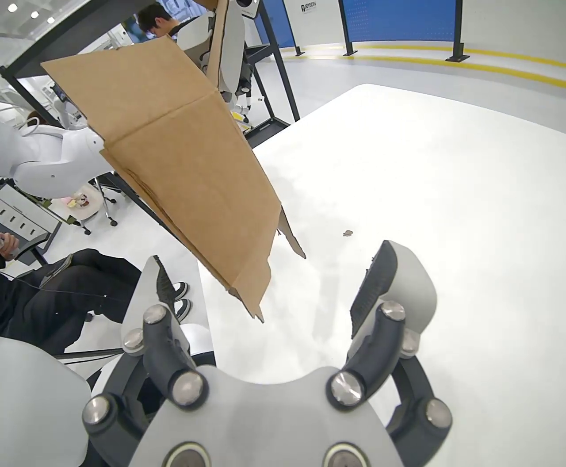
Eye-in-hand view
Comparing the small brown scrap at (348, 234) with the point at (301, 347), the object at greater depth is the small brown scrap at (348, 234).
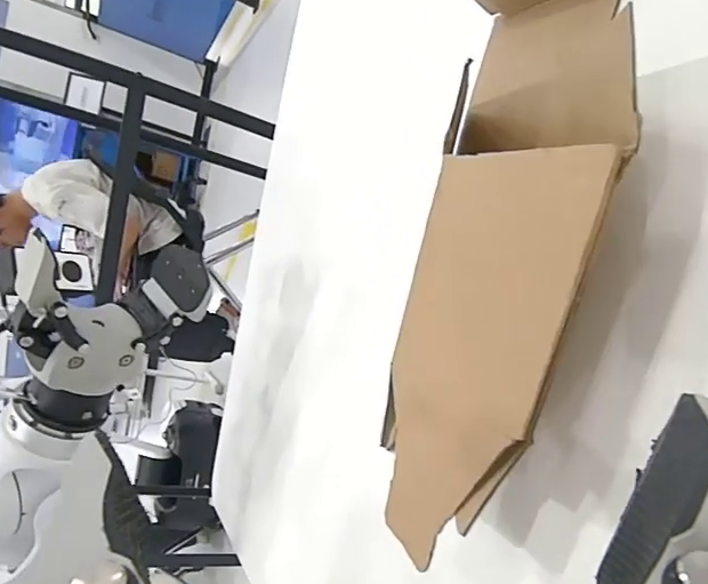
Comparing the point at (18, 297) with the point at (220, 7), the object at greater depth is the point at (220, 7).
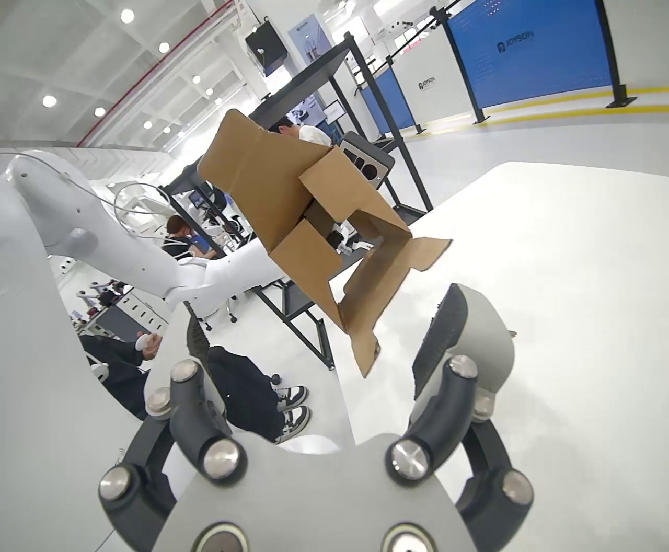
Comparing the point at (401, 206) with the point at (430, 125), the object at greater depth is the point at (430, 125).
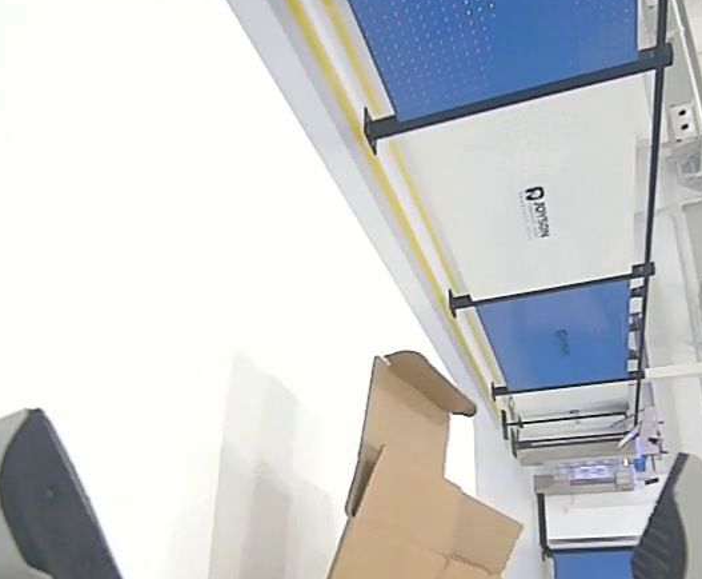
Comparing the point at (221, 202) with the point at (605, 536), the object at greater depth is the point at (605, 536).
